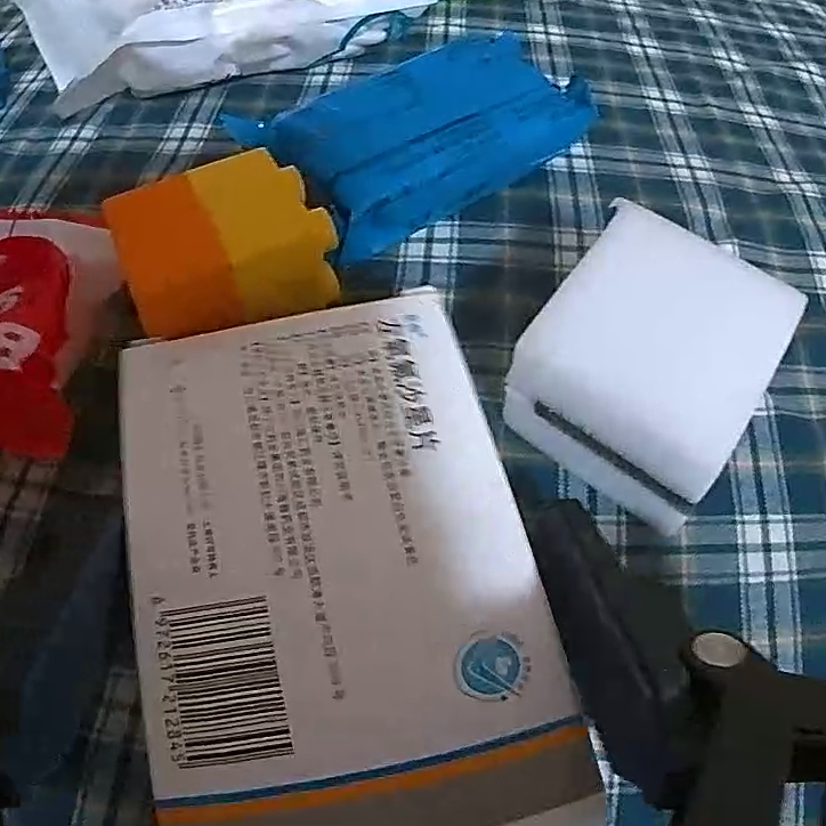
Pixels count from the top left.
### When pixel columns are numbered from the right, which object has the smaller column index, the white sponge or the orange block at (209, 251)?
The white sponge.

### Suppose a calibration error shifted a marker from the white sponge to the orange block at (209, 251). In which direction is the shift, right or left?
Left.

